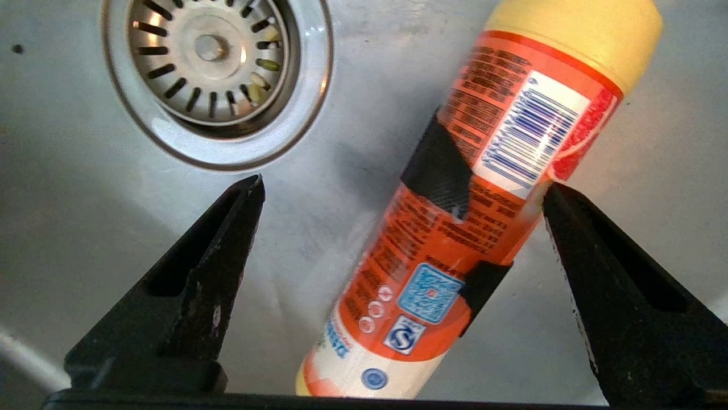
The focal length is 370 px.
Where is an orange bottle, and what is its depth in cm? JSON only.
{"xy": [455, 239], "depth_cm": 12.6}
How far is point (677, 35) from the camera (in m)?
0.148
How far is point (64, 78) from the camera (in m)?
0.182
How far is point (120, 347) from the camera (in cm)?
6.6
